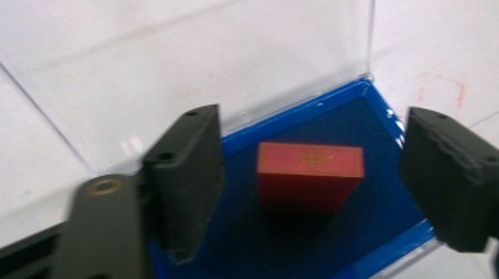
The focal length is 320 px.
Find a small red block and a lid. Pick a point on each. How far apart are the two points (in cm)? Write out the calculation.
Small red block: at (310, 176), depth ≈ 9.8 cm
Lid: at (194, 64), depth ≈ 18.1 cm
Gap in the image plane ≈ 8.6 cm
Depth gap = 18.1 - 9.8 = 8.3 cm
Total distance = √(gap in the image plane² + depth gap²) = √(8.6² + 8.3²) = 12.0 cm
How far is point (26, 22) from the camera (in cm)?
18.5
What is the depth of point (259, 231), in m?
0.128
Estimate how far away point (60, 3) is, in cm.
19.3
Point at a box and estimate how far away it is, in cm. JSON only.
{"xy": [274, 273], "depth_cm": 12.2}
